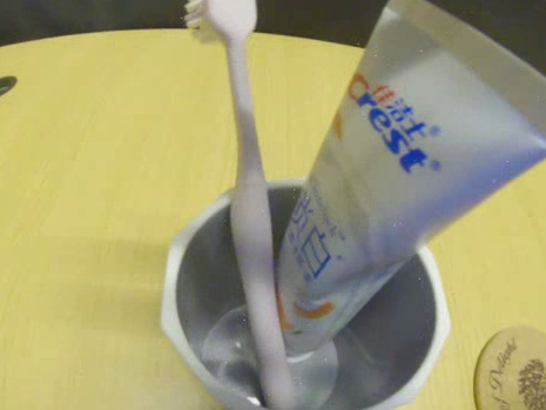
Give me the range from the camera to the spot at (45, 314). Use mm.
That's 190 millimeters.
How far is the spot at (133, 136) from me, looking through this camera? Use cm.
It's roughly 30.3 centimeters from the lens.
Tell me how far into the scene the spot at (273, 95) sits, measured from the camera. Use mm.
The camera is 371 millimeters from the spot at (273, 95).
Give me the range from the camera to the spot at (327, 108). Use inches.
Close to 14.4 inches.
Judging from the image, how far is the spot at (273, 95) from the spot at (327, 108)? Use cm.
Looks like 5.6 centimeters.
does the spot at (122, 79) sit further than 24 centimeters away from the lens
Yes.
